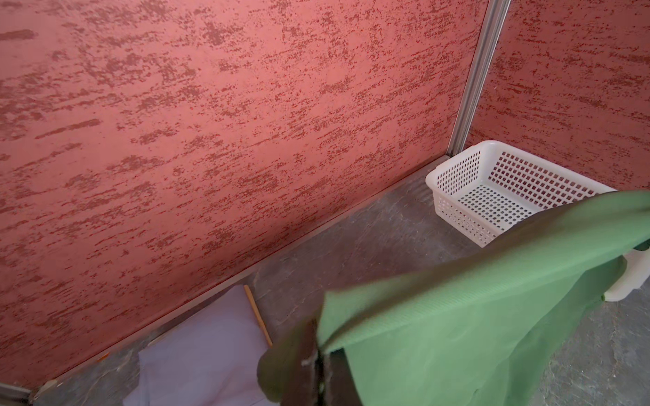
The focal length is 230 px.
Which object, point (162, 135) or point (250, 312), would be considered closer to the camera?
point (162, 135)

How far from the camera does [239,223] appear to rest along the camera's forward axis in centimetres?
49.5

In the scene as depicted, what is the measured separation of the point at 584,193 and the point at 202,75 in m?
0.761

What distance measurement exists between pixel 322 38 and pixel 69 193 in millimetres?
421

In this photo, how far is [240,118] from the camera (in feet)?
1.233

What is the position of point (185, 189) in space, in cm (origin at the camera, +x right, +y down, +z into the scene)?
(-23.6, -2.1, 39.2)

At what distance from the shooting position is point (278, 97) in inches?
15.39

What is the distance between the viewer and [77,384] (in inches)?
16.94

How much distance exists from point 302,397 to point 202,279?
1.816 ft

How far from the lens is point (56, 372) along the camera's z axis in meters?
0.454

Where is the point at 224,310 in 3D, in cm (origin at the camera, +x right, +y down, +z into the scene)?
(-18.8, 18.7, 43.7)

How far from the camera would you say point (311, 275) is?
537mm

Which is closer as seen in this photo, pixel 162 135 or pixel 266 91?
pixel 162 135

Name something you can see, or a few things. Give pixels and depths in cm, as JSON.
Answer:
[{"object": "folded pale lavender-grey skirt", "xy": [205, 346], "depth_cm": 39.9}, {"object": "mustard yellow skirt", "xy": [257, 313], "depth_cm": 47.7}]

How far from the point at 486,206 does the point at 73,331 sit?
0.925m

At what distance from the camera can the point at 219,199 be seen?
438mm

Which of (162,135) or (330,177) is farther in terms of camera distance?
(330,177)

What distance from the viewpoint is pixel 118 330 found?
1.579 ft
